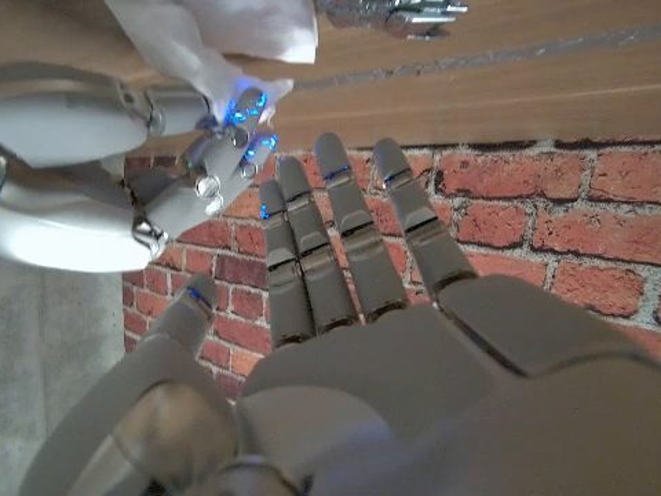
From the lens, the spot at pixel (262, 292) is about 65.1 cm away.
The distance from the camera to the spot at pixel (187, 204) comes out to 19.3 cm.
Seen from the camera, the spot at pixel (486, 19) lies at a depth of 20.1 cm.
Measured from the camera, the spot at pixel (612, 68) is 26.0 cm away.
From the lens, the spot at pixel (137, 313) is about 82.4 cm away.
